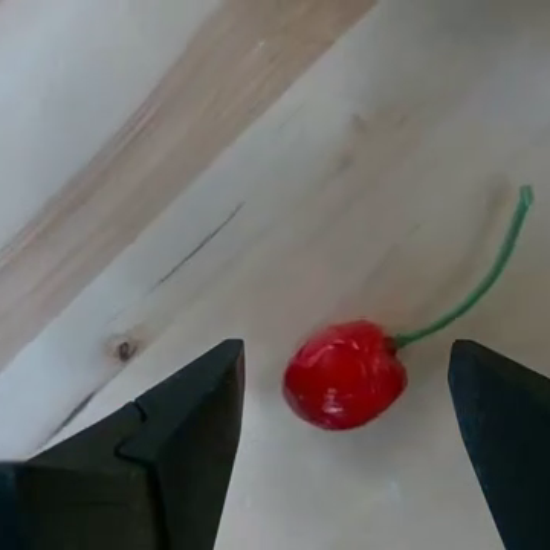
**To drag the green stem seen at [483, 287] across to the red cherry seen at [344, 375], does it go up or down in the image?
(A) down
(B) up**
(A)

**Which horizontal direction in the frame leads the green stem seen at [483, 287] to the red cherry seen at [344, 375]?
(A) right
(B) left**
(B)

